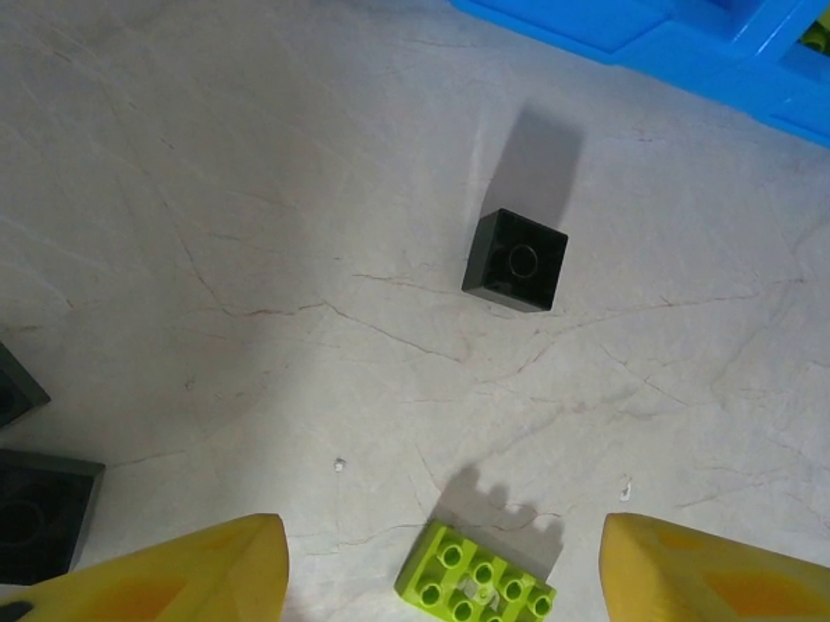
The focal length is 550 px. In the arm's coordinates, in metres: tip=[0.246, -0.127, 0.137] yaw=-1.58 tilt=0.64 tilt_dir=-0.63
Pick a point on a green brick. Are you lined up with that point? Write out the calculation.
Green brick: pixel (479, 587)
Spot straight below the gripper: (312, 447)
Offset right in the picture ~ 0.065 m
Offset up in the picture ~ -0.058 m
Picture right, in the arm's axes = (cos(yaw), sin(yaw)) = (cos(-1.58), sin(-1.58)) = (-0.009, -1.000)
Picture up, in the arm's axes = (-sin(yaw), cos(yaw)) = (1.000, -0.009)
Move = offset right * picture right + offset up * picture up = 0.065 * (-0.009, -1.000) + (-0.058) * (1.000, -0.009) = (-0.059, -0.064) m
Target = tip + move = (0.246, -0.127) + (-0.059, -0.064) = (0.187, -0.191) m
Length of the move = sqrt((-0.059)**2 + (-0.064)**2) = 0.087 m
Lined up (within 0.02 m)? 0.087 >= 0.02, so no
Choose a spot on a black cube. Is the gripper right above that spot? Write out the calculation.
Black cube: pixel (515, 261)
Spot straight below the gripper: (312, 447)
Offset right in the picture ~ 0.071 m
Offset up in the picture ~ 0.070 m
Picture right, in the arm's axes = (cos(yaw), sin(yaw)) = (cos(-1.58), sin(-1.58)) = (-0.009, -1.000)
Picture up, in the arm's axes = (-sin(yaw), cos(yaw)) = (1.000, -0.009)
Move = offset right * picture right + offset up * picture up = 0.071 * (-0.009, -1.000) + 0.070 * (1.000, -0.009) = (0.069, -0.072) m
Target = tip + move = (0.246, -0.127) + (0.069, -0.072) = (0.315, -0.199) m
Length of the move = sqrt(0.069**2 + (-0.072)**2) = 0.100 m
Lined up (within 0.02 m)? 0.100 >= 0.02, so no
